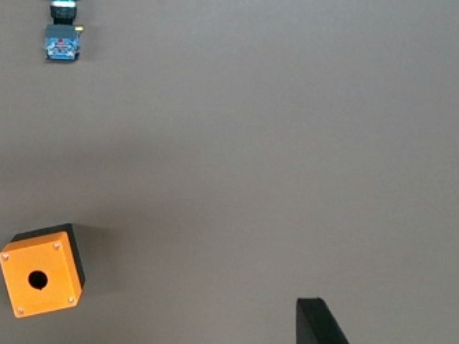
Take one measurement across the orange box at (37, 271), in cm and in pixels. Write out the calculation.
Real span ≈ 8.4 cm
Opposite edges: (5, 280), (79, 262)
Span in pixels = √((79 - 5)² + (280 - 262)²) = 76 px
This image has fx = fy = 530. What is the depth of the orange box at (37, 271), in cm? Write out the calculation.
Depth = focal length · real span / span in pixels = 530 · 8.4 / 76 = 58.6 cm
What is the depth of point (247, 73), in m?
0.625
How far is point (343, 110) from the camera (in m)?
0.630
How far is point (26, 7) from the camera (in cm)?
61.6
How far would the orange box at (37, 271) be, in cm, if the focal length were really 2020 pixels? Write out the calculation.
Depth = focal length · real span / span in pixels = 2020 · 8.4 / 76 = 223.3 cm
